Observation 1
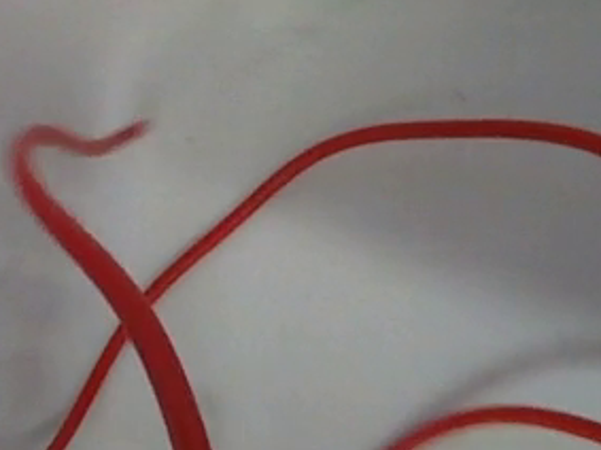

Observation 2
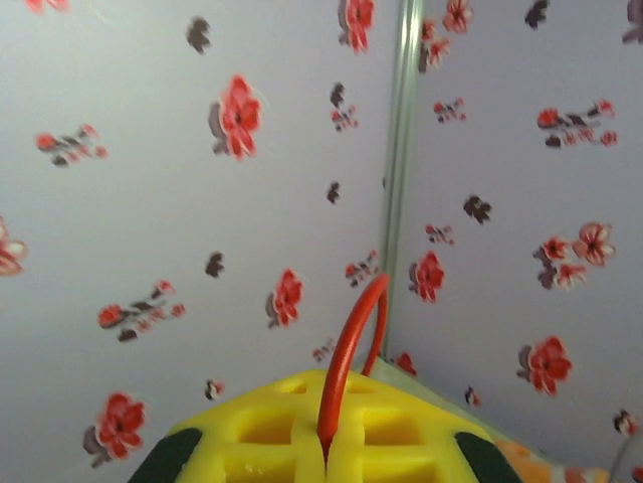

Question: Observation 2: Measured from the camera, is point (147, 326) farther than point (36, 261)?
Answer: Yes.

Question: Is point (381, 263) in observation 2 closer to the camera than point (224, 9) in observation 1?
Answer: No.

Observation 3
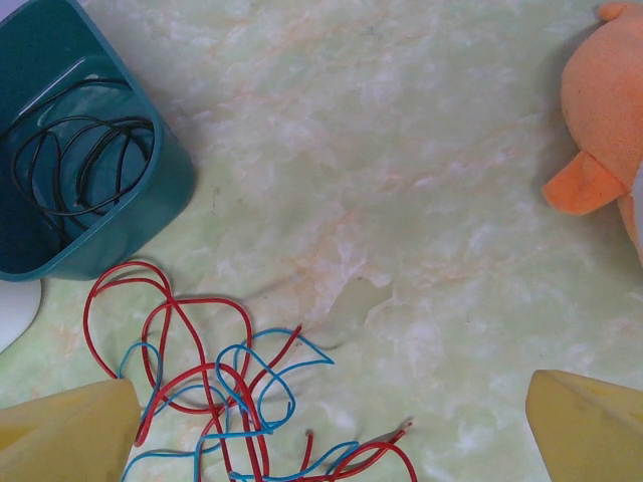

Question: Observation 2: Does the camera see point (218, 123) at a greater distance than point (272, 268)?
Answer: No.

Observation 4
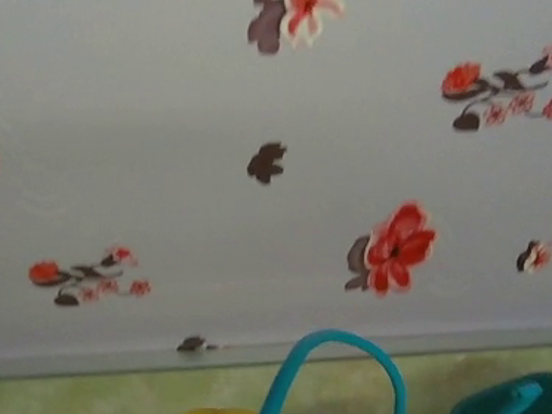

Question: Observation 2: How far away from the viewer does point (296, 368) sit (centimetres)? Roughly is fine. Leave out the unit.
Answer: 83

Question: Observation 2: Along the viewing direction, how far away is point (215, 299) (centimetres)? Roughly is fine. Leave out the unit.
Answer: 65

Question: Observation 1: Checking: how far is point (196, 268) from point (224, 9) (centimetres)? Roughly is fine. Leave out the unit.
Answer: 5

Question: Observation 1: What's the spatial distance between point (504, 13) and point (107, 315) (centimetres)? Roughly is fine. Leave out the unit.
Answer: 10

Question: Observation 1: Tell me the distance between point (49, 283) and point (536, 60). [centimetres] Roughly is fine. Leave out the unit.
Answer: 10

